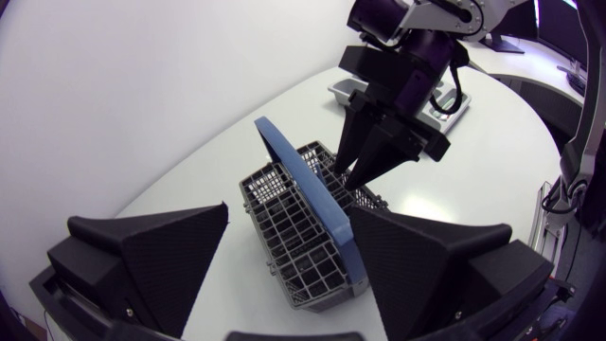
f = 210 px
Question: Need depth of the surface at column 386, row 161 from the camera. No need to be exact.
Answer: 191 mm

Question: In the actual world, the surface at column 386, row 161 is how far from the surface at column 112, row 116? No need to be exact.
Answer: 717 mm

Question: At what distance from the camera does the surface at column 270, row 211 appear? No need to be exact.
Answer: 284 mm

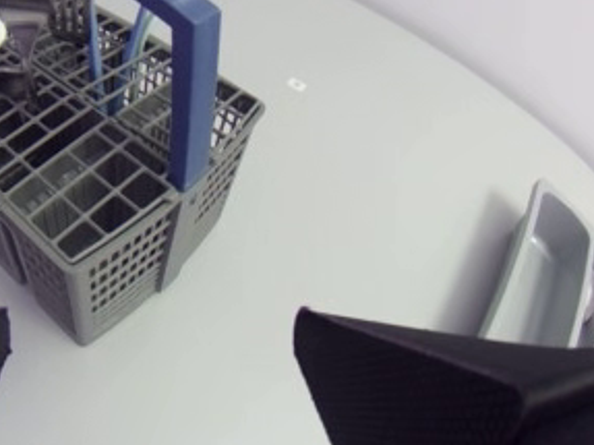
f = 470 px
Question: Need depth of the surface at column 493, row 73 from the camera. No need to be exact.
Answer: 647 mm

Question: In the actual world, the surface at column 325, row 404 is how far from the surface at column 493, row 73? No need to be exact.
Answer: 679 mm

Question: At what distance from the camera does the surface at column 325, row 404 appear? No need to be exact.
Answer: 93 mm

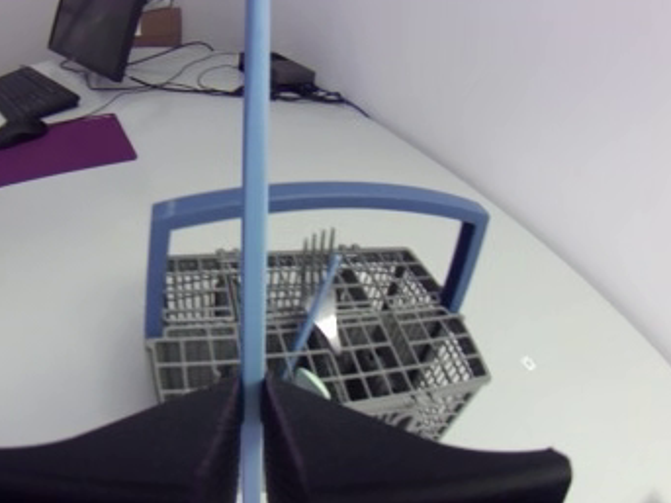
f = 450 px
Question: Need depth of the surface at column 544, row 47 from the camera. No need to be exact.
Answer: 631 mm

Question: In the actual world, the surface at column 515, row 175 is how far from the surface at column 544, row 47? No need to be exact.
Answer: 235 mm

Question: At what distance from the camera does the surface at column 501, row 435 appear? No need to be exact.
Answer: 389 mm

